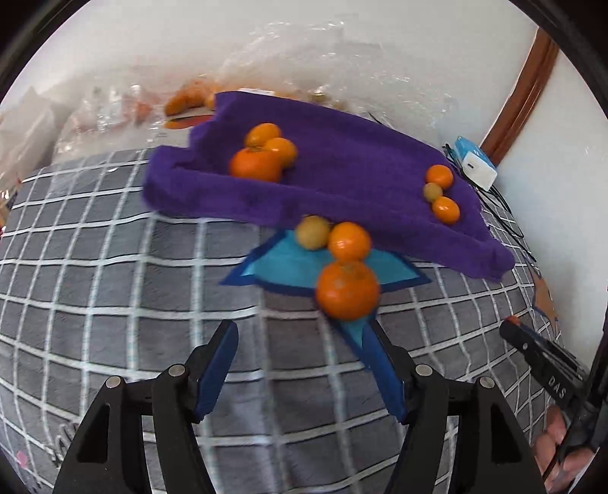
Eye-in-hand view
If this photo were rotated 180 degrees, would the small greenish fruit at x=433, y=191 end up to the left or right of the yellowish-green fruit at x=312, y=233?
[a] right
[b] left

[b]

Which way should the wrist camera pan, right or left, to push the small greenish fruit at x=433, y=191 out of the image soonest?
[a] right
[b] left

[b]

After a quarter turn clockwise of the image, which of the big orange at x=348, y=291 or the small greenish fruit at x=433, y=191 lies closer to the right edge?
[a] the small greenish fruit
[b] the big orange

[a]

